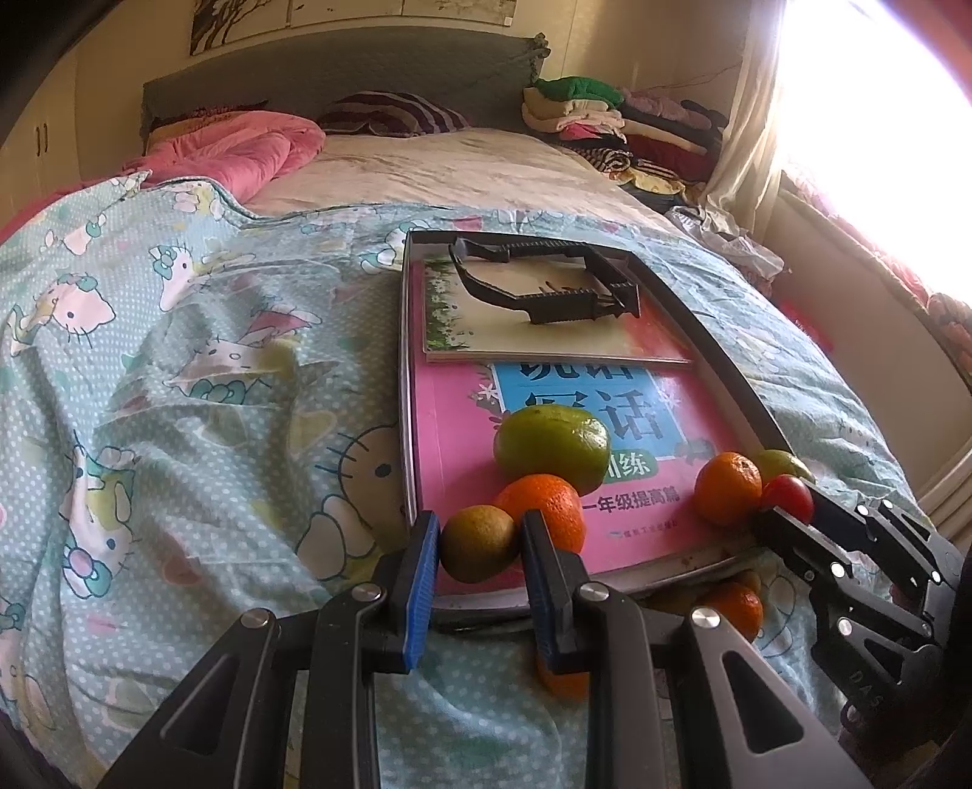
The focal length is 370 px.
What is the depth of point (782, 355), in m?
0.311
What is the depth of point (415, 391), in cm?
21.0
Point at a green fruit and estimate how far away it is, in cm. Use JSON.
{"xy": [562, 442], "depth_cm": 15.5}
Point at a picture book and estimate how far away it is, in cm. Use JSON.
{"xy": [463, 327], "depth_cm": 23.8}
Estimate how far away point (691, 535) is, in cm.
16.8
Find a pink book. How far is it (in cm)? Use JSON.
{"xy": [666, 425], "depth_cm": 21.7}
